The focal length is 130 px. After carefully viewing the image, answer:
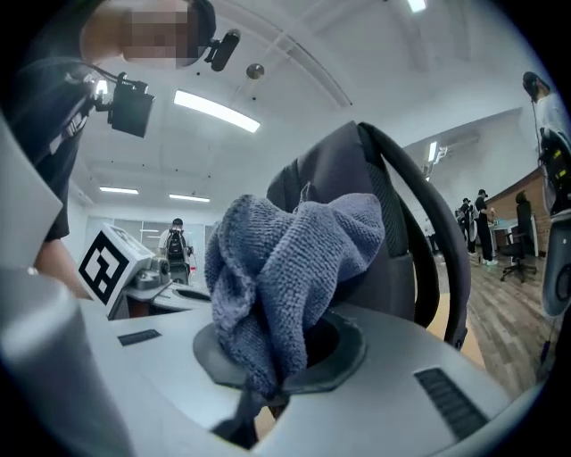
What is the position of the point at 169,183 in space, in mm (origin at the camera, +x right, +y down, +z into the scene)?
(-3868, -1454, 3699)

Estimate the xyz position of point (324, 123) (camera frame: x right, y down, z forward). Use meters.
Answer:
(0.832, -2.071, 2.282)

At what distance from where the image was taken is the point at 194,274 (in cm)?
74.2

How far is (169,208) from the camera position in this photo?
4.053 meters

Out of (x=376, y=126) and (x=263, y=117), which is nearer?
(x=376, y=126)

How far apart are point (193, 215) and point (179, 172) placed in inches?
67.15

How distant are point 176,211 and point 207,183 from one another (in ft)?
5.222

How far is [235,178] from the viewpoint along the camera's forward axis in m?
4.367

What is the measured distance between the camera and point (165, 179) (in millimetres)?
3491

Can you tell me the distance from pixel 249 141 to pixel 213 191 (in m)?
2.759

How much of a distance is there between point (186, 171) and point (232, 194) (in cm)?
182.4

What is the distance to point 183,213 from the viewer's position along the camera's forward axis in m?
4.389

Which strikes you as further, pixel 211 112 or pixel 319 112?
pixel 319 112

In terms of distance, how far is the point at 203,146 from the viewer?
2.868m

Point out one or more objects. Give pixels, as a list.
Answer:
- nubby blue-grey cloth (286, 267)

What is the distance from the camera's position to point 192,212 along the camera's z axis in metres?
4.609

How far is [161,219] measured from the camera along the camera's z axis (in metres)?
3.824
